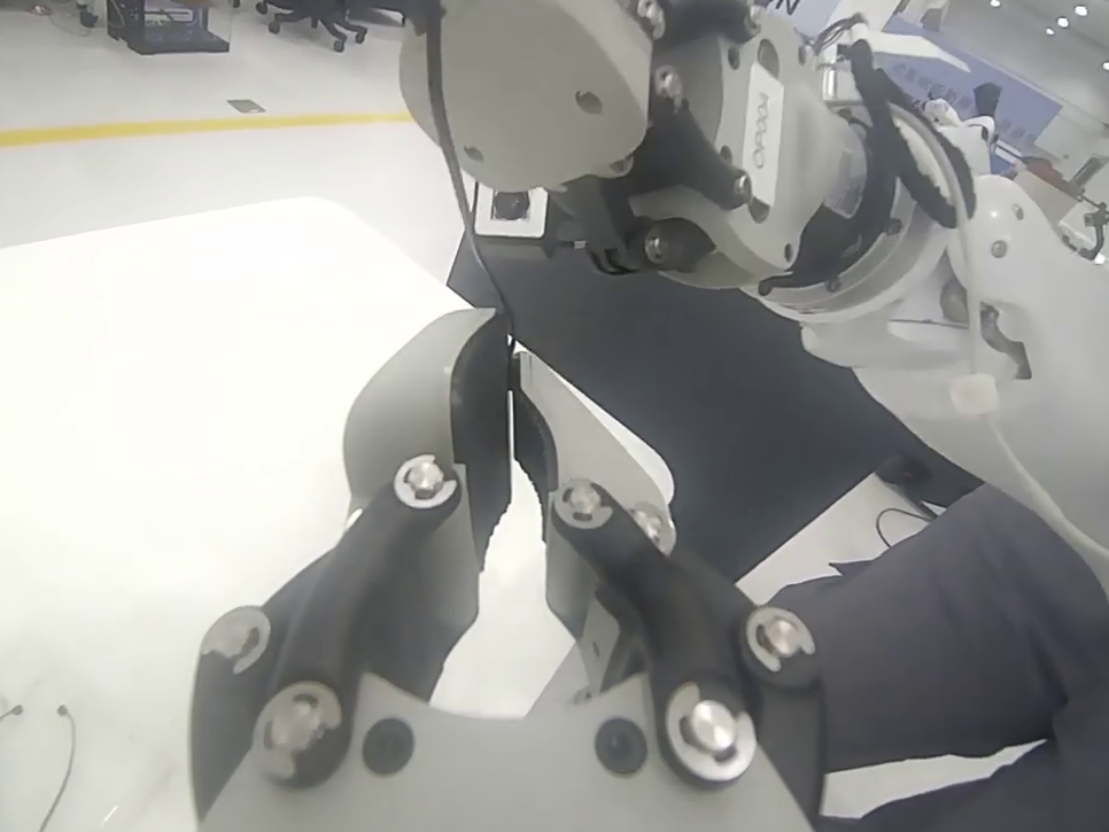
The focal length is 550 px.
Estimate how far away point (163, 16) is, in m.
2.390
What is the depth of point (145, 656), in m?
0.304
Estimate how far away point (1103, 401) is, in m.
0.217
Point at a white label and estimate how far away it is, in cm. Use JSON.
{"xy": [768, 94], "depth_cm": 14.9}
